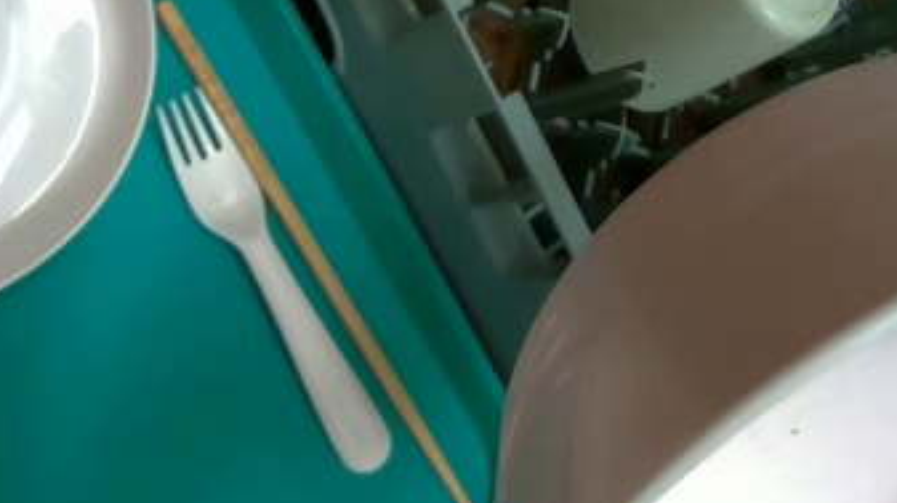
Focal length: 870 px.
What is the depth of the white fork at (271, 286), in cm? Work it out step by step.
Physical size ~ 15.8 cm
Edge pixels: (175, 103), (369, 470)
Size in the image = sqrt((369 - 175)**2 + (470 - 103)**2) = 415 px
Distance from the camera = focal length * physical size / size in the image = 870 * 15.8 / 415 = 33.1 cm
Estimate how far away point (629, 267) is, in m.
0.088
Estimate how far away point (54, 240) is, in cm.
27.5
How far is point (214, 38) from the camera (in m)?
0.319
